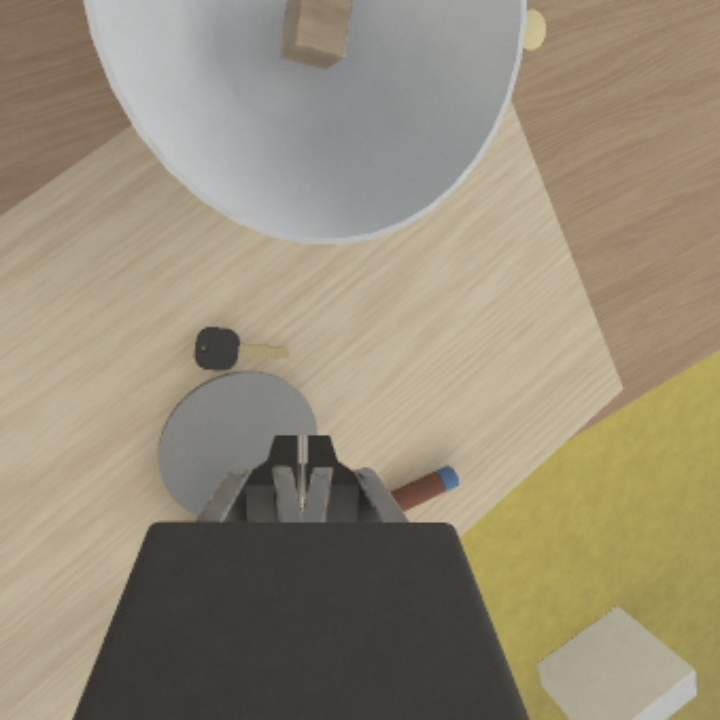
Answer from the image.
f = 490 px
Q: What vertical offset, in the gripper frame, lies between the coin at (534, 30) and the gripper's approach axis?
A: Jog 18.0 centimeters up.
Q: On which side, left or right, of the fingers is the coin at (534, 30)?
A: Should be right.
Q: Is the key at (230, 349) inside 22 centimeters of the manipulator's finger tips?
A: yes
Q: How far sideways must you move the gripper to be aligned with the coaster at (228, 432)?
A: Maybe 4.6 centimeters to the left.
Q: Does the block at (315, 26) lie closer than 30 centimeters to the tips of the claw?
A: yes
